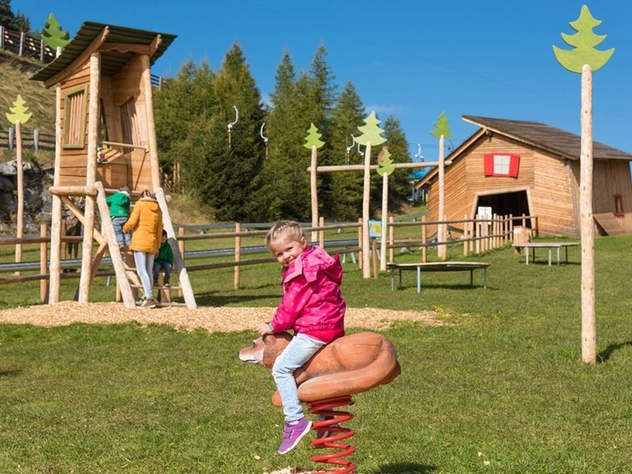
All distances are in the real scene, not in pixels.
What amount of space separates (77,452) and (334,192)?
165 ft

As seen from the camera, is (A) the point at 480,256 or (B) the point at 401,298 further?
(A) the point at 480,256

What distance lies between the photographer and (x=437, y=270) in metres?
20.0

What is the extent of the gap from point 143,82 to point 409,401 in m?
9.68

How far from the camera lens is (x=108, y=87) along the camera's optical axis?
1605cm

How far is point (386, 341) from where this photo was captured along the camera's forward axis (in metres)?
4.54

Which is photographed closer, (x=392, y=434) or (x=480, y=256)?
(x=392, y=434)

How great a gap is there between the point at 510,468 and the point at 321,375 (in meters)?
1.63

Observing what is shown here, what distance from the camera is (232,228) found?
3831 centimetres

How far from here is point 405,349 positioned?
1041cm

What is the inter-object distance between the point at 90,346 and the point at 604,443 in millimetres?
7107

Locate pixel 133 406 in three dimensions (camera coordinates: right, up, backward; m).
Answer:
(-1.59, -1.48, -7.57)

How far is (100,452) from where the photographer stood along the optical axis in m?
6.02

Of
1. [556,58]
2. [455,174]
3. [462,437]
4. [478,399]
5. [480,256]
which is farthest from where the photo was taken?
[455,174]

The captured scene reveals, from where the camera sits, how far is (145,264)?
1405cm

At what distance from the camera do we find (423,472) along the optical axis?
5.39 meters

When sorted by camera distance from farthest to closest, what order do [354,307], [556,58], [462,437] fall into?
[354,307] → [556,58] → [462,437]

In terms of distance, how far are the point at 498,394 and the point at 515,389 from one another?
0.31 meters

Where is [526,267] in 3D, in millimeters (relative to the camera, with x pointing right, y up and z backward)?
(5687, -824, -23516)

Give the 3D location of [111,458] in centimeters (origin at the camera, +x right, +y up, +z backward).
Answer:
(-137, -148, -583)

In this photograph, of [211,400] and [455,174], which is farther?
[455,174]

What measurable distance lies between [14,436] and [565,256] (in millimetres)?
24257

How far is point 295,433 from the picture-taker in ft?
15.3
